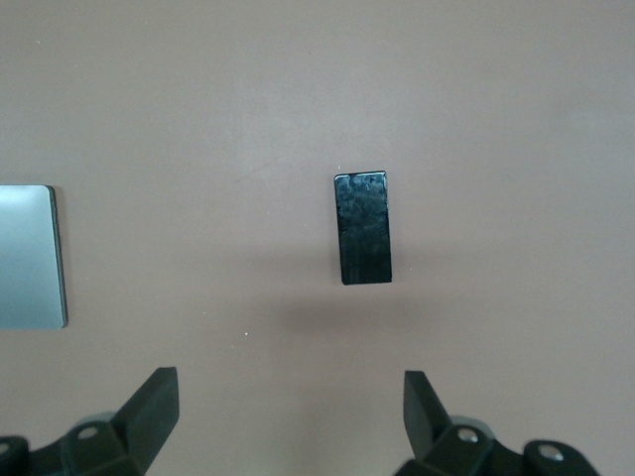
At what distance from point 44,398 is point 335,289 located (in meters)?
0.483

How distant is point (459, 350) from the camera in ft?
1.858

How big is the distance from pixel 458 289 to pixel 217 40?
0.481m

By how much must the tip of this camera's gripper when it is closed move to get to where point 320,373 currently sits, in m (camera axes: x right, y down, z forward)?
(0.012, 0.141, 0.411)

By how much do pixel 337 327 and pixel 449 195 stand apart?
0.813 ft

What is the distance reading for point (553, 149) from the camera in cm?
52.4

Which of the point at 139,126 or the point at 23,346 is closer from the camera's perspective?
the point at 139,126

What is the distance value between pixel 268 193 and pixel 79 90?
11.59 inches

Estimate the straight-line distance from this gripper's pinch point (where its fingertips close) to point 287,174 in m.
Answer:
0.402

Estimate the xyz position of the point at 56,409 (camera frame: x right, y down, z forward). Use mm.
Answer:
(-410, 264, 591)

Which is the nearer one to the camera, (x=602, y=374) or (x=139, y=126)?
(x=139, y=126)

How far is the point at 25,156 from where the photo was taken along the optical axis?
0.536m

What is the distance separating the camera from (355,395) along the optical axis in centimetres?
57.9

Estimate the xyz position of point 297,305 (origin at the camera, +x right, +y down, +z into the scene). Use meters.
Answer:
(-0.033, 0.097, 0.561)

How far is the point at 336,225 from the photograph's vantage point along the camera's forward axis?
544 millimetres

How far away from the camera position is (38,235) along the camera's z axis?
54.5 cm

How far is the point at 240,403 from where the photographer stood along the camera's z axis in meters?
0.584

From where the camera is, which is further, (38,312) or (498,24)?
(38,312)

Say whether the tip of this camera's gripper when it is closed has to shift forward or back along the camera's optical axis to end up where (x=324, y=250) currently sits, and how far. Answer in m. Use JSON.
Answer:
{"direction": "forward", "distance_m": 0.386}

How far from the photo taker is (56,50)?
51.6 cm

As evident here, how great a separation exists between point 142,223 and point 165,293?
0.347 feet

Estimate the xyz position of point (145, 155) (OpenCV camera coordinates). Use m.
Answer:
(-0.244, -0.118, 0.534)

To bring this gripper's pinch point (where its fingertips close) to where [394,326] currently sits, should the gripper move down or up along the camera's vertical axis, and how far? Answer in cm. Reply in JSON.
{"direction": "down", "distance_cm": 6.8}

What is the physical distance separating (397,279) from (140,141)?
0.411m

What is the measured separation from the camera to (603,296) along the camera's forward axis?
55.1 centimetres
